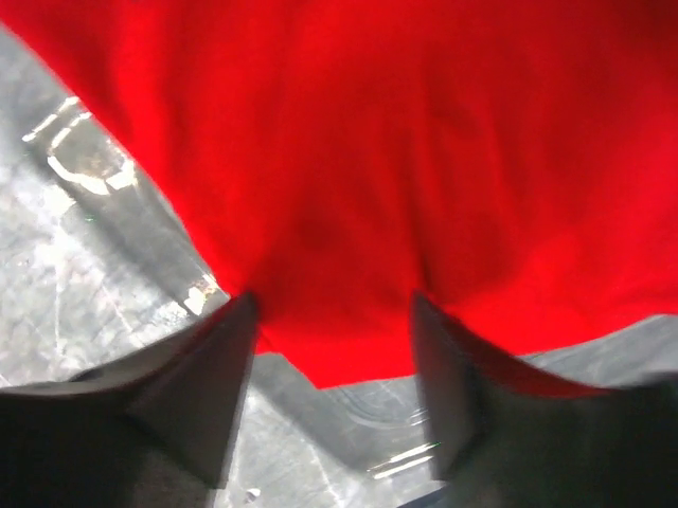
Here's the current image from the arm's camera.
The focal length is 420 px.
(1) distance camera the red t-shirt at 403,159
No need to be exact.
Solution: Its depth is about 13 cm.
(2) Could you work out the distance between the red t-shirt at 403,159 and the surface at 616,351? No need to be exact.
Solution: About 16 cm, straight-line.
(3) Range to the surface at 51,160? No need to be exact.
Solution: About 15 cm.
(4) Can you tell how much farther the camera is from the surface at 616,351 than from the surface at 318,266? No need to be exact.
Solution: I'd say 6 cm.
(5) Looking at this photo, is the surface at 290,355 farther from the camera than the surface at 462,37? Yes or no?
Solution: yes
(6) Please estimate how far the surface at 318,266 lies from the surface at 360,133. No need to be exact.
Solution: It comes to 5 cm.
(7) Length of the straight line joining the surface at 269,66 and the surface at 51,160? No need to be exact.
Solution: It comes to 10 cm.
